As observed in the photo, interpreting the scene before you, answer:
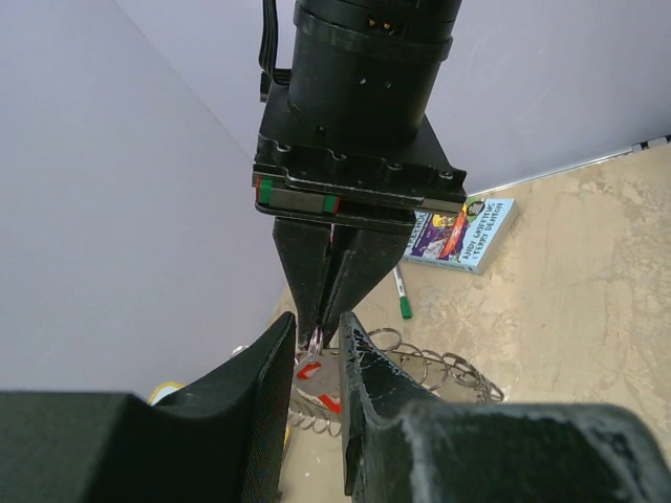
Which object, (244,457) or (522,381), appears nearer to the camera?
(244,457)

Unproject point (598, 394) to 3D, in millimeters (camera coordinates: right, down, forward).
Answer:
(251, 136, 393)

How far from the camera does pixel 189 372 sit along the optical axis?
2.225 feet

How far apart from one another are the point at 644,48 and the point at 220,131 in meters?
0.711

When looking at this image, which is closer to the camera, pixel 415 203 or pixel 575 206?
pixel 415 203

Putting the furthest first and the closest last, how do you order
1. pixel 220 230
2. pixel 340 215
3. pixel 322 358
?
pixel 220 230 > pixel 322 358 > pixel 340 215

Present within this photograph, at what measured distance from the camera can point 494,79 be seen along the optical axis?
2.003 feet

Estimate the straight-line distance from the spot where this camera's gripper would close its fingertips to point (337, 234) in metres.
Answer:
0.039

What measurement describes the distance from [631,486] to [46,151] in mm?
720

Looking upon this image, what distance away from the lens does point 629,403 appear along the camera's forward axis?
373mm

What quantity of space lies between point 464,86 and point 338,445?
557mm

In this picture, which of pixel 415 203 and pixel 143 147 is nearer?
pixel 415 203

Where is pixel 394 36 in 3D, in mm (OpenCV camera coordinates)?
(17, -70, 129)

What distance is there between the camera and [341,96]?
143 millimetres

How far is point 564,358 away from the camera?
0.434 meters

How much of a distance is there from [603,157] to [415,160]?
2.093 ft

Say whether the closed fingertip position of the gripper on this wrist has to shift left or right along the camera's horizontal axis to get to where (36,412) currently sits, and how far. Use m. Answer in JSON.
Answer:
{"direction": "left", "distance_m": 0.016}

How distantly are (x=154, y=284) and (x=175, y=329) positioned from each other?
3.24 inches

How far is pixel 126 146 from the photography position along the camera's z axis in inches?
26.33

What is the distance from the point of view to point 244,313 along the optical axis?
2.587 ft

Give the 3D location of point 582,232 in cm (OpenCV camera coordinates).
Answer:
(31.7, -3.0, 53.1)

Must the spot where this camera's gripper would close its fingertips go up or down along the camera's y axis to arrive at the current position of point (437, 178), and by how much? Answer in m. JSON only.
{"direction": "up", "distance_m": 0.053}

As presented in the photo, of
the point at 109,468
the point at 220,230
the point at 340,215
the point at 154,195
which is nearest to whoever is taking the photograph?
the point at 109,468

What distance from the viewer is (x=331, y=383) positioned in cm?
19.3

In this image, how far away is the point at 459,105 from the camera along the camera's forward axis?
656mm

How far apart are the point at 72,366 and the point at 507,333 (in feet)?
1.880

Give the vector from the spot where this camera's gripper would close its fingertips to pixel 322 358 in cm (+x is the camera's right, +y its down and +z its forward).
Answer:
(0.0, 2.3, 4.2)
